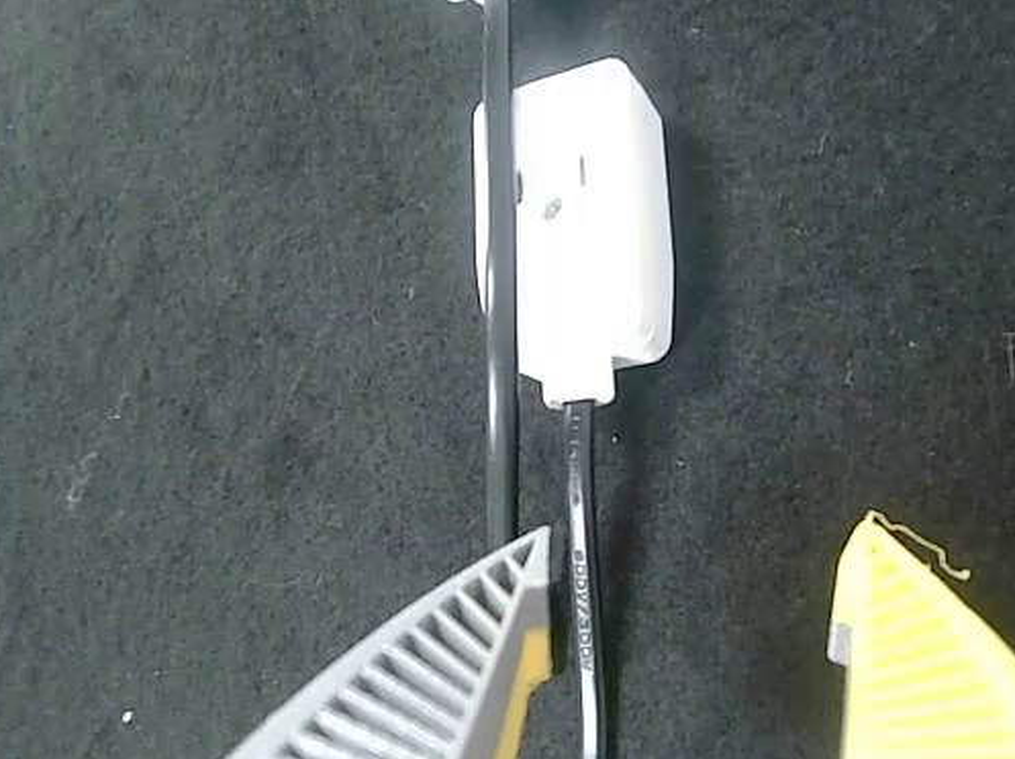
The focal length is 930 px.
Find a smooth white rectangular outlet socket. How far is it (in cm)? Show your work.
Position in the image: (589, 127)
Endpoints: (591, 64), (597, 401)
Size in the image = √((597 − 591)² + (401 − 64)²) = 337 px
Real size ≈ 5.5 cm
Distance from the camera = focal length × real size / size in the image = 930 × 5.5 / 337 = 15.2 cm
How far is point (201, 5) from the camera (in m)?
0.225
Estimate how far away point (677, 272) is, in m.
0.163
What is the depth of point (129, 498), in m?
0.201
